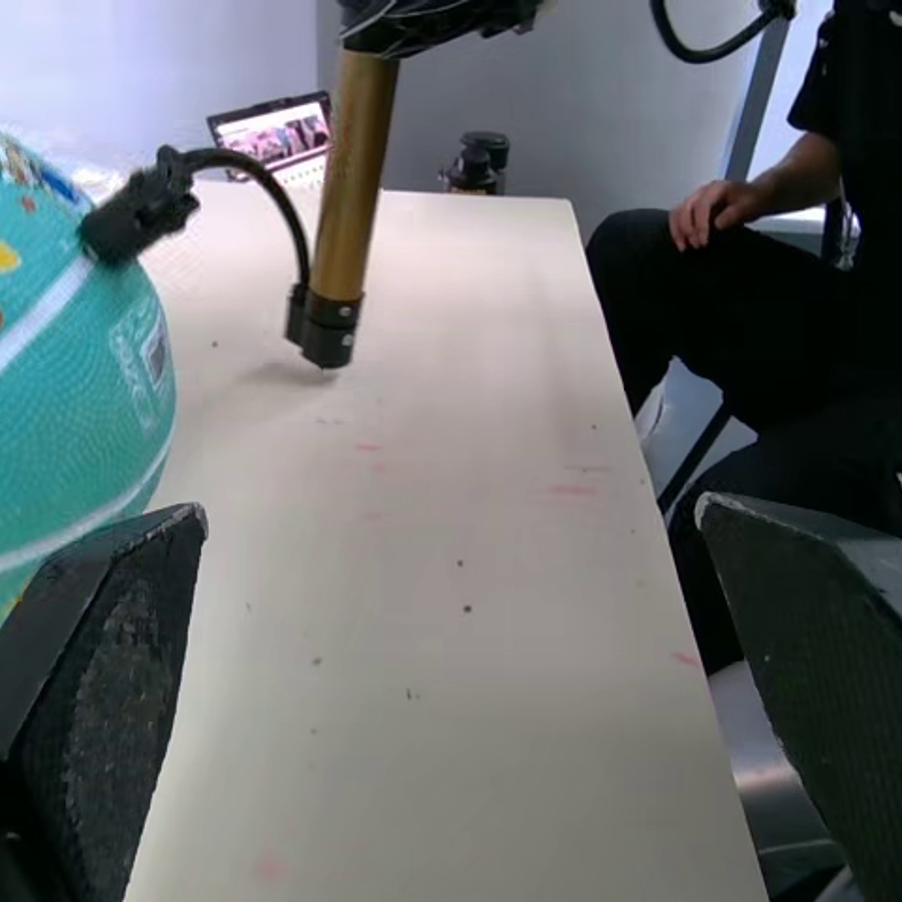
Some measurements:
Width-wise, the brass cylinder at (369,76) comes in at 1.0 inches.
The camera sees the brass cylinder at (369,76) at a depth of 12.0 inches.
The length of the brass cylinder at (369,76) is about 4.3 inches.
